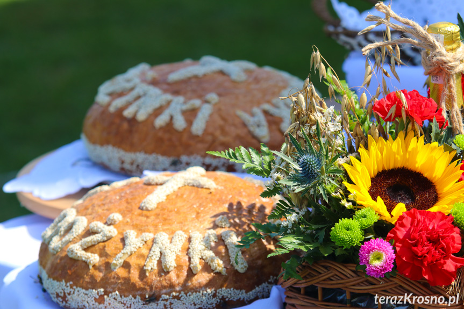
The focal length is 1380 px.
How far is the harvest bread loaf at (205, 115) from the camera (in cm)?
242.3
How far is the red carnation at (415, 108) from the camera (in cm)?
158.7
